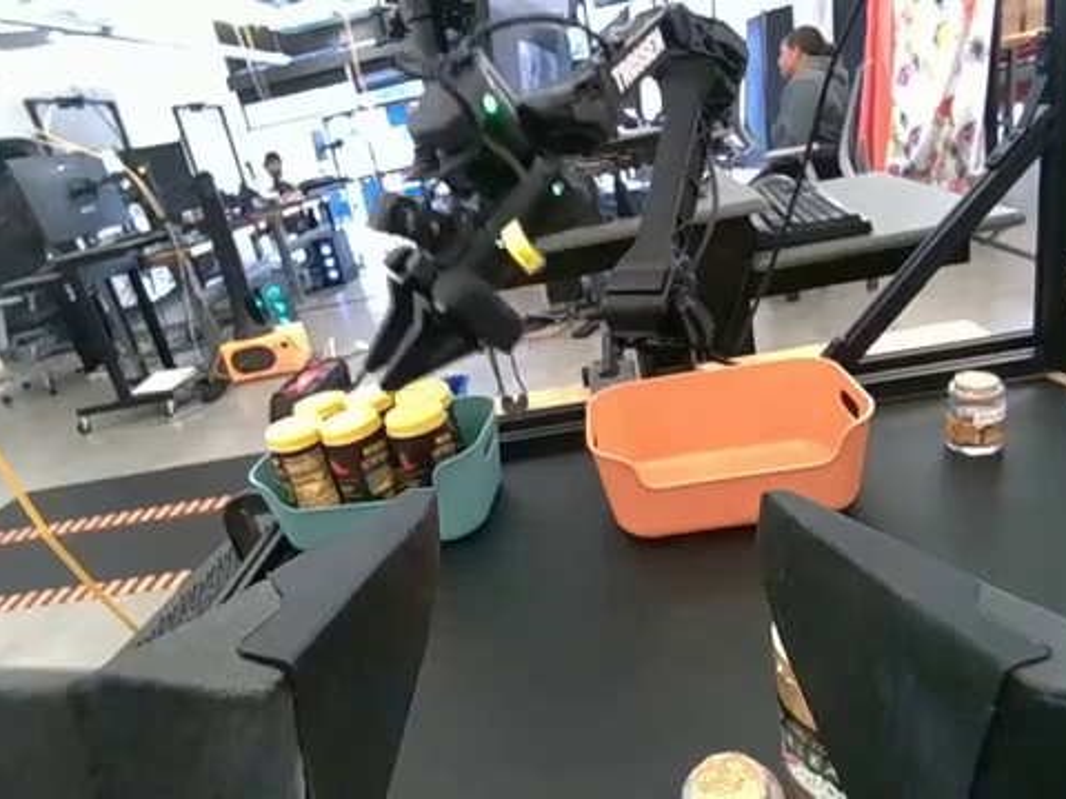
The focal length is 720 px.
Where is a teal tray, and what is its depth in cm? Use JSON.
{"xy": [471, 473], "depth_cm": 59.5}
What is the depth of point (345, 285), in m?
5.198
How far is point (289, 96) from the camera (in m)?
4.788
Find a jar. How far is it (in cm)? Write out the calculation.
Location: (976, 389)
Opposite edges: (972, 456), (978, 371)
Size in the image = √((978 − 972)² + (456 − 371)²) = 85 px
Actual size ≈ 6.7 cm
Distance from the camera = focal length × actual size ÷ size in the image = 720 × 6.7 ÷ 85 = 56.8 cm
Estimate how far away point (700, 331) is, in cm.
69.1
